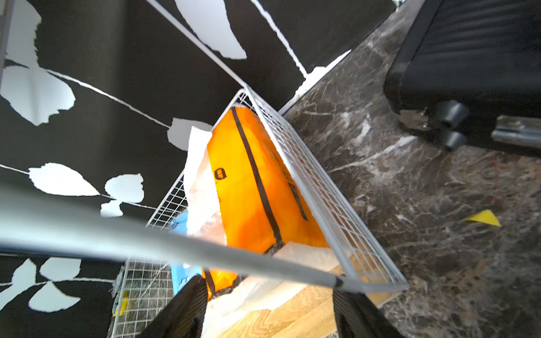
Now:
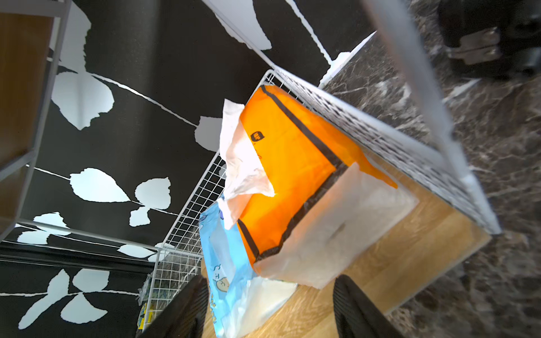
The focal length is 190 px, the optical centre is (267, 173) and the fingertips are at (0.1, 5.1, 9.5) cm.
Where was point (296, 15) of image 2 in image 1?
[271, 28]
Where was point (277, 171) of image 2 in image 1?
[232, 222]
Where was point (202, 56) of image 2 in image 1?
[172, 61]
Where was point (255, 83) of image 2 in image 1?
[228, 99]
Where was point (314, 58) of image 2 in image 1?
[290, 70]
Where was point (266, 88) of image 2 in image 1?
[237, 111]
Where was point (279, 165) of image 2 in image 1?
[234, 215]
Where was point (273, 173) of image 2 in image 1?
[228, 223]
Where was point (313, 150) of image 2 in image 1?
[262, 214]
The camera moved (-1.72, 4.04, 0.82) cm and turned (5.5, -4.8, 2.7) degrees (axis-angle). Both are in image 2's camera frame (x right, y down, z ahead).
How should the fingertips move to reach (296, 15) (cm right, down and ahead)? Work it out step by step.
In image 1: (271, 28)
Lens distortion: small
Corrected for the turn = (271, 28) rotated by (-5.5, 4.8, -2.7) degrees = (280, 54)
Disparity in y = 54 − 15 = 39 px
Pixels from centre = 54 − 173 = -119 px
Depth = (focal length × move down − pixels from centre × move ahead) / disparity = (190 × 4.04 − (-119) × 0.82) / 39 = (767.6 − (-97.58)) / 39 = 865.18 / 39 = 22.2 cm
Right of the camera ≈ 3.3 cm
Down from the camera ≈ -17.4 cm
From the fingertips = (right, down, depth) − fingertips = (3.3, -17.4, 22.2) − (0.1, 5.1, 9.5) = (3.2, -22.5, 12.7) cm
Would the fingertips close on that exact spot? no
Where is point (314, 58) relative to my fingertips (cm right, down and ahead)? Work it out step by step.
In image 1: (290, 70)
Lens distortion: small
Corrected for the turn = (290, 70) rotated by (-5.5, 4.8, -2.7) degrees = (301, 90)
Disparity in y = 90 − 58 = 32 px
Pixels from centre = 90 − 173 = -83 px
Depth = (focal length × move down − pixels from centre × move ahead) / disparity = (190 × 4.04 − (-83) × 0.82) / 32 = (767.6 − (-68.06)) / 32 = 835.66 / 32 = 26.1 cm
Right of the camera ≈ 6.5 cm
Down from the camera ≈ -14.8 cm
From the fingertips = (right, down, depth) − fingertips = (6.5, -14.8, 26.1) − (0.1, 5.1, 9.5) = (6.4, -19.9, 16.6) cm
Would the fingertips close on that exact spot? no
